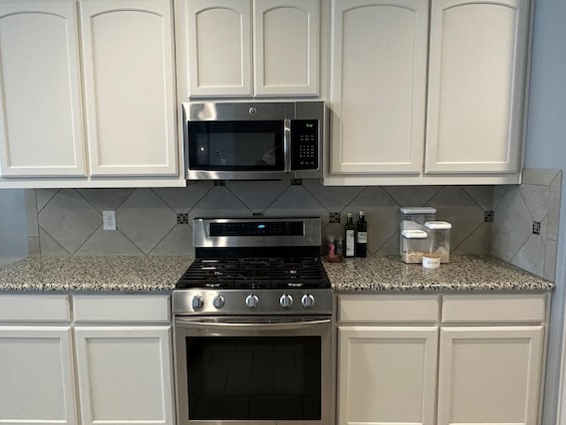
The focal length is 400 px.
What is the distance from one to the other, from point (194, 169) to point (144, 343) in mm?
889

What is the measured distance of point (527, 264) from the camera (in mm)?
2101

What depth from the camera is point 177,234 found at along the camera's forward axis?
244 cm

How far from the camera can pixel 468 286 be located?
6.27 feet

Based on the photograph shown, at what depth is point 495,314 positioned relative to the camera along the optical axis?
1945 millimetres

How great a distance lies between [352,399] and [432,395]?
383mm

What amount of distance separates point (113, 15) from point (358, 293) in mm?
1832

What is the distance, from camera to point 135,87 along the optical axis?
2.02 meters

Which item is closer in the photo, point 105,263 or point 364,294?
point 364,294

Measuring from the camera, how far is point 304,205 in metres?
2.43

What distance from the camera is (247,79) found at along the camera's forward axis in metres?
2.03

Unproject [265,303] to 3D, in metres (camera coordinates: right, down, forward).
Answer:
(-0.08, 0.42, 1.84)

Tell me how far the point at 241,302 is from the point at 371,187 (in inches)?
42.7

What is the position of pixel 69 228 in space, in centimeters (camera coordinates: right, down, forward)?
(-131, 10, 242)

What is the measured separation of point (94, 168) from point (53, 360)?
98cm

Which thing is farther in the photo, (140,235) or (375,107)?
(140,235)

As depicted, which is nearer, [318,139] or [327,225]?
[318,139]

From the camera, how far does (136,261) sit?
231cm

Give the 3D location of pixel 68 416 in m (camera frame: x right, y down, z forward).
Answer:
(-1.07, 1.02, 1.97)

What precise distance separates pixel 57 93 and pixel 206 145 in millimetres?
820

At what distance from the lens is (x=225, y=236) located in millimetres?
2334
